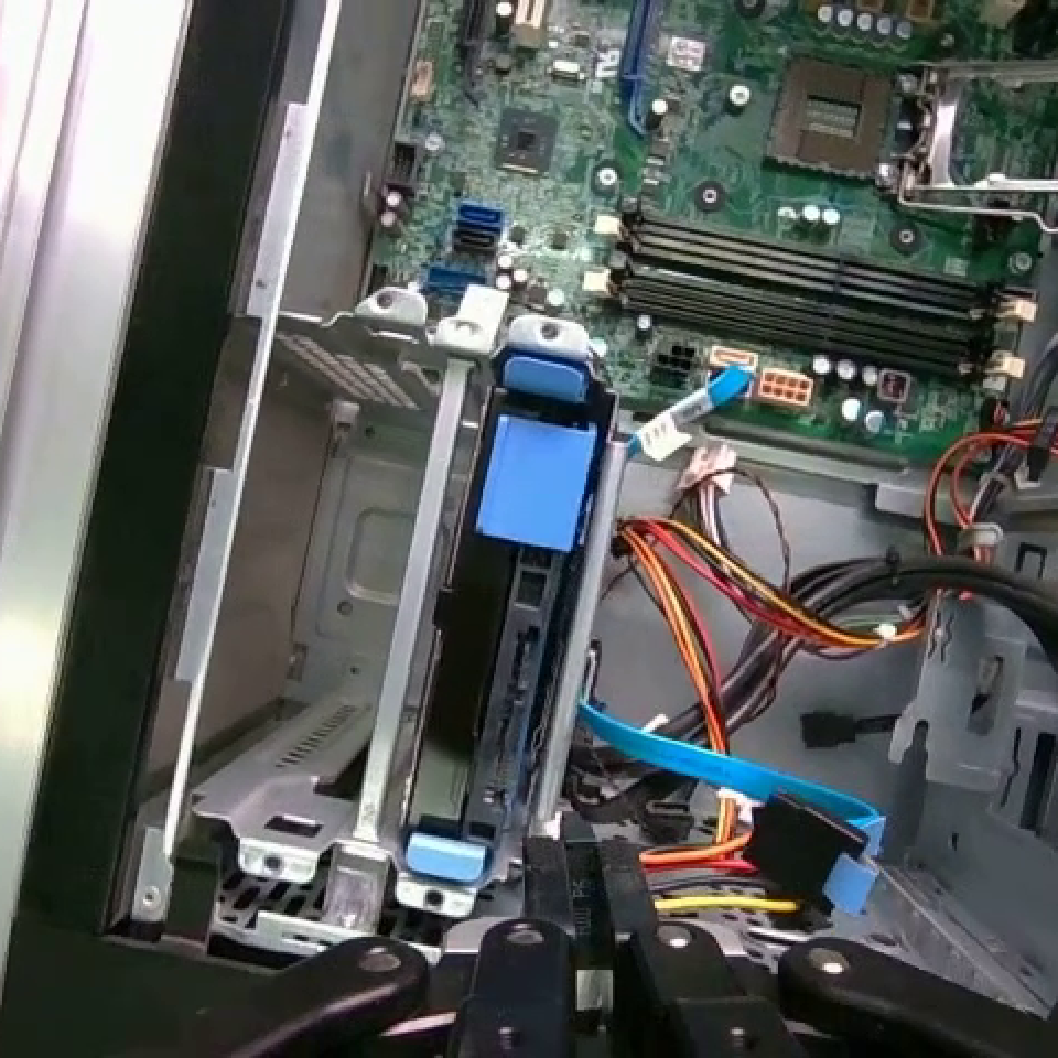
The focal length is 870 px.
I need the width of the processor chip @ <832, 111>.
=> The physical width of the processor chip @ <832, 111> comes out to 0.041 m.
